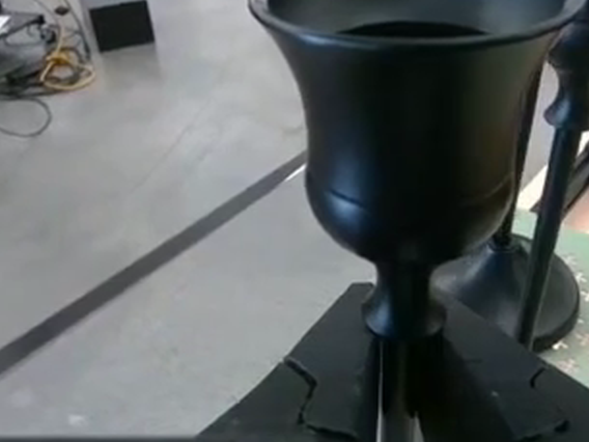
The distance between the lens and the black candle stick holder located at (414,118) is 7 cm.
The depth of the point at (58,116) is 249 cm.
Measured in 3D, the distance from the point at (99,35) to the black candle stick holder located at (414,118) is 310 cm.
